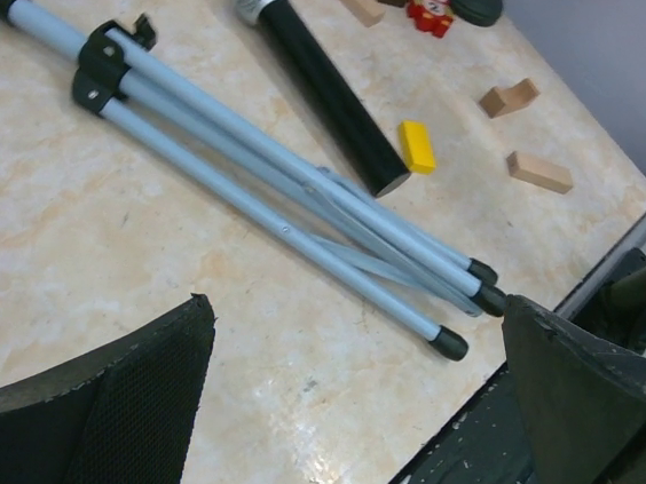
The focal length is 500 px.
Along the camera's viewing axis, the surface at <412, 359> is 35.3 cm out.
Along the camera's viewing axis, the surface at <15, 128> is 32.4 cm out.
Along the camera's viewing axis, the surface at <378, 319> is 35.8 cm out.
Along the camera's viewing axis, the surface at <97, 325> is 28.7 cm out.
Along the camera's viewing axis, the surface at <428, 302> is 38.2 cm out.
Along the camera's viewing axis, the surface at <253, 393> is 30.1 cm out.
